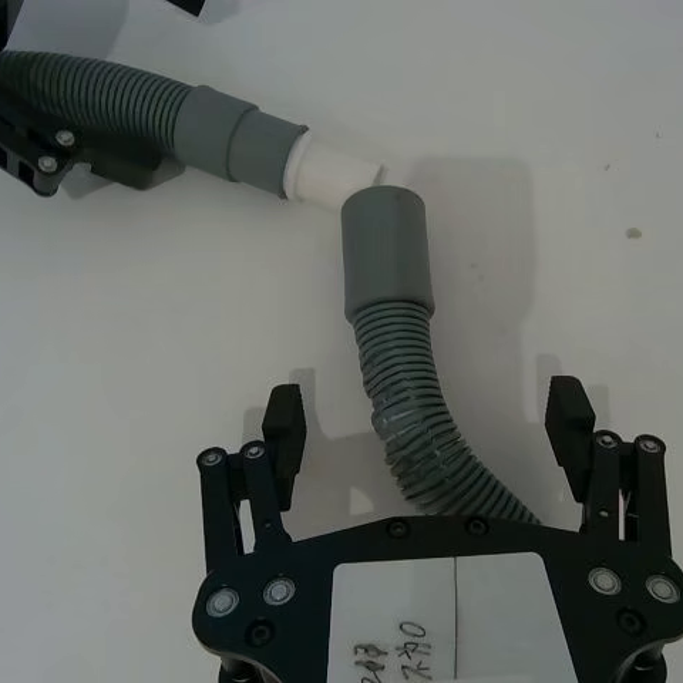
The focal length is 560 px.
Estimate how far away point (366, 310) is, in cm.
14.1
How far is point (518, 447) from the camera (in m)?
0.152
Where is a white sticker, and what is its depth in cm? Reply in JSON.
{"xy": [453, 619], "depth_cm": 9.7}
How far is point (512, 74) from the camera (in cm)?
19.0
